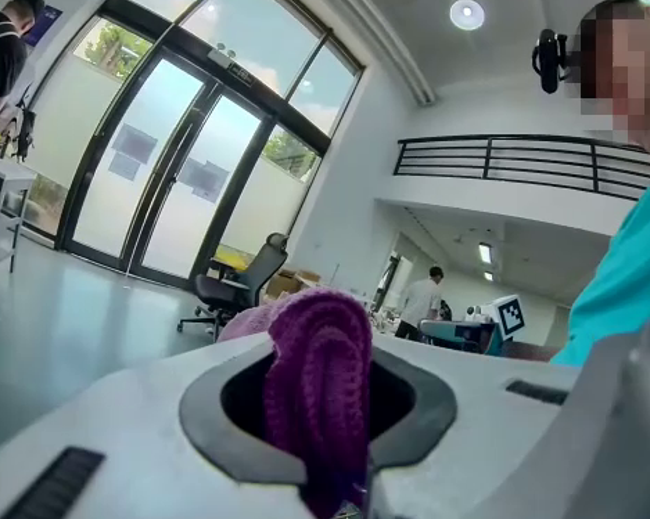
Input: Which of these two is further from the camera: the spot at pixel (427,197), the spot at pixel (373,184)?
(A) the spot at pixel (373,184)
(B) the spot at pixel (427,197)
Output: A
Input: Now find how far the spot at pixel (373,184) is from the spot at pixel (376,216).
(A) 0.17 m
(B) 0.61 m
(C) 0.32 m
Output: B
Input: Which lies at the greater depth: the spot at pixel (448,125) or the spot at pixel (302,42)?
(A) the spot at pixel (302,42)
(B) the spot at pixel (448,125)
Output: B
